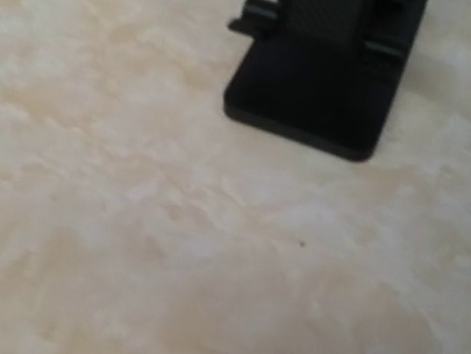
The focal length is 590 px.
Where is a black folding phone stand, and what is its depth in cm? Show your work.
Position in the image: (315, 82)
Opposite edges: (245, 9), (405, 64)
Apparent size = √((405 - 245)² + (64 - 9)²) = 169 px
Actual size ≈ 6.9 cm
Distance from the camera = focal length · actual size / apparent size = 590 · 6.9 / 169 = 24.1 cm
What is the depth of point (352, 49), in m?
0.23
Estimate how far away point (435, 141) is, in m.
0.25
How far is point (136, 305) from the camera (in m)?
0.23
